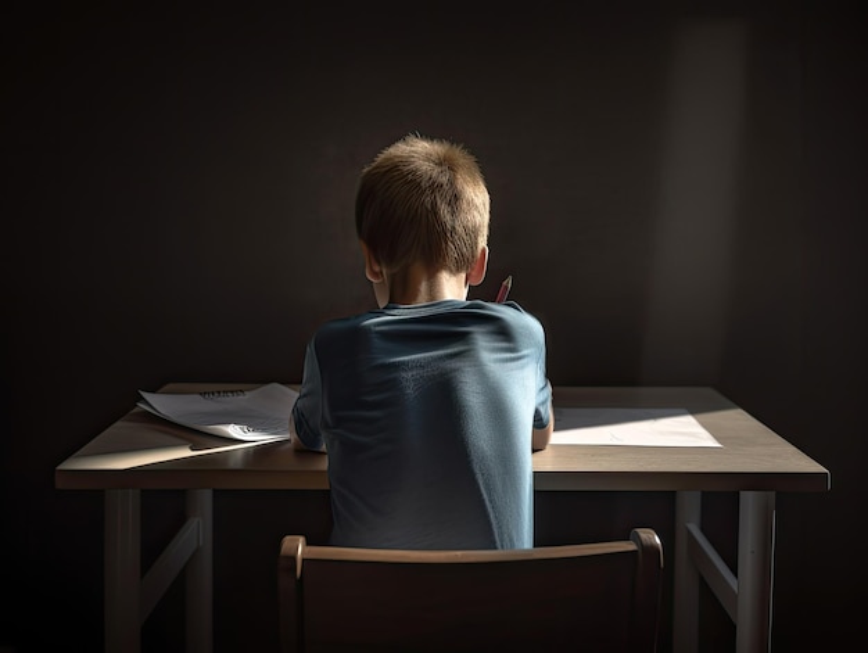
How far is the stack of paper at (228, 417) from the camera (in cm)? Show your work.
Edge pixels: (139, 405), (297, 395)
Physical size ≈ 26.3 cm
Size in pixels = √((297 − 139)² + (405 − 395)²) = 158 px
Focal length ≈ 1010 px
Depth = focal length × physical size ÷ size in pixels = 1010 × 26.3 ÷ 158 = 168.1 cm
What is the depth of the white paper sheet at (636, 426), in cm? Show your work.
Edge pixels: (551, 439), (716, 439)
Physical size ≈ 26.4 cm
Size in pixels = 716 − 551 = 165 px
Depth = focal length × physical size ÷ size in pixels = 1010 × 26.4 ÷ 165 = 161.6 cm
